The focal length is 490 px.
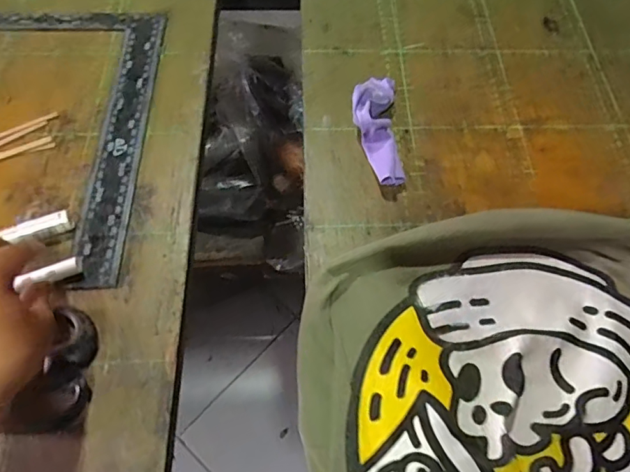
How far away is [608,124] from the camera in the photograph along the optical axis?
45.4 cm

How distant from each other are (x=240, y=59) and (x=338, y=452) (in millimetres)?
1065

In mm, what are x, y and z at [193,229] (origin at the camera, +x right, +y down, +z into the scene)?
(-98, -5, 409)

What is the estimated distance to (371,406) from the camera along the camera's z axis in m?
0.314

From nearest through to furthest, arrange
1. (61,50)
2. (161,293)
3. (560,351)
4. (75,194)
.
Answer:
(560,351)
(161,293)
(75,194)
(61,50)

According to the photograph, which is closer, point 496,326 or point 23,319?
point 23,319

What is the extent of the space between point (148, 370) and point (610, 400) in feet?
1.035

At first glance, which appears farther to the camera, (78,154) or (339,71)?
(339,71)

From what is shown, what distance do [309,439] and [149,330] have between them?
0.141 m

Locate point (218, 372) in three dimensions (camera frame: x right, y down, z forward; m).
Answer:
(-0.249, 0.358, 1.308)

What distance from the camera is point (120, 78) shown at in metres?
0.490

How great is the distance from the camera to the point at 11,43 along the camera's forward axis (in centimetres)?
52.3

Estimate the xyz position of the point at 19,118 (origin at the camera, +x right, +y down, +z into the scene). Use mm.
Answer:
(-269, -108, 471)

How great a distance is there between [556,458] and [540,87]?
347 millimetres

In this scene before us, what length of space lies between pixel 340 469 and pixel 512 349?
0.467ft

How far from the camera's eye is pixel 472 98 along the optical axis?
0.475 meters

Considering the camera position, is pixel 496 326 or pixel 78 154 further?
pixel 78 154

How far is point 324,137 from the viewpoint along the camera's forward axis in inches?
17.64

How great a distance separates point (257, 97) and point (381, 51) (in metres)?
0.723

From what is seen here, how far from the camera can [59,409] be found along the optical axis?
1.113 feet

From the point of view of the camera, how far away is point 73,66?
0.502 meters

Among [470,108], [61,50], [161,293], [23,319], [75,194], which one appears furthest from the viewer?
[61,50]

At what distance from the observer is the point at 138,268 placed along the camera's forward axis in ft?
1.277
